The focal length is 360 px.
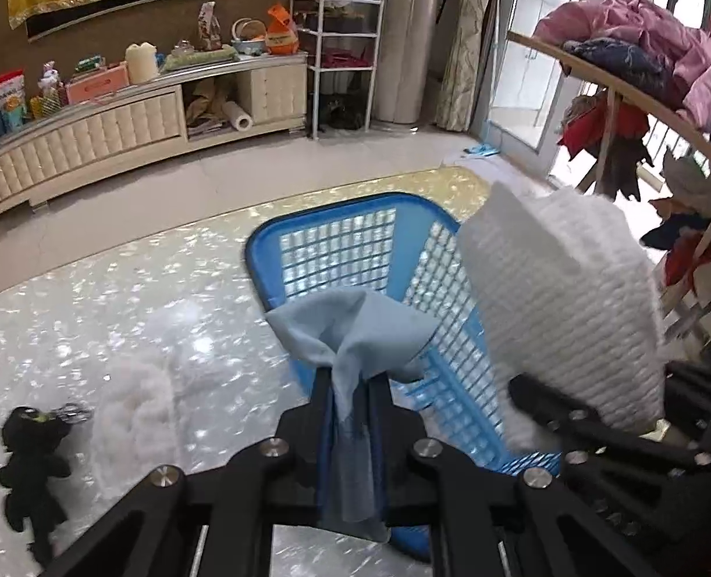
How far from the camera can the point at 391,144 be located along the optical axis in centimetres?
163.1

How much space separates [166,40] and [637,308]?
1824 millimetres

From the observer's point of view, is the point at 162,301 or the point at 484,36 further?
the point at 484,36

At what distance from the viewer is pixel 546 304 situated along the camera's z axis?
0.142 meters

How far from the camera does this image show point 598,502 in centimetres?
7.5

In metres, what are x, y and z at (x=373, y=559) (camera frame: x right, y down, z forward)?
(0.015, 0.211, 0.217)

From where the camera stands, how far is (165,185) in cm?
124.2

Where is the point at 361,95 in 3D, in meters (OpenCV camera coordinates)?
(0.035, -1.000, 1.651)

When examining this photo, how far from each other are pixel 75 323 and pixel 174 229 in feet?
0.633

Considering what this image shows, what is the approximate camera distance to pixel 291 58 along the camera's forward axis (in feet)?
4.252

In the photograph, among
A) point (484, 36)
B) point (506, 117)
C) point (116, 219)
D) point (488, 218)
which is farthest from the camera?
point (506, 117)

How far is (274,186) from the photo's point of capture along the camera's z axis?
1.284 meters

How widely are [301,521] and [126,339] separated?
1.157 ft

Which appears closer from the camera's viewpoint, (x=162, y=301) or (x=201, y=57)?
(x=162, y=301)

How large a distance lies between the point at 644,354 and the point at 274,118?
168.3 centimetres

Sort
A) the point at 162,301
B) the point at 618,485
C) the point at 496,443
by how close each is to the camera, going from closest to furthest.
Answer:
the point at 618,485 → the point at 496,443 → the point at 162,301

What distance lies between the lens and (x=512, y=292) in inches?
6.19

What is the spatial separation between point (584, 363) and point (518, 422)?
0.145 feet

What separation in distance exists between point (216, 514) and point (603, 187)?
927 mm

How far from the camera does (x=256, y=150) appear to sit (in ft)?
4.844

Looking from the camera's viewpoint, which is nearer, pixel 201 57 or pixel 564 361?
pixel 564 361

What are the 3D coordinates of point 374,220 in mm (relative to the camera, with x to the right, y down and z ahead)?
(17, -61, 314)

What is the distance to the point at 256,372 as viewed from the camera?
0.322 m
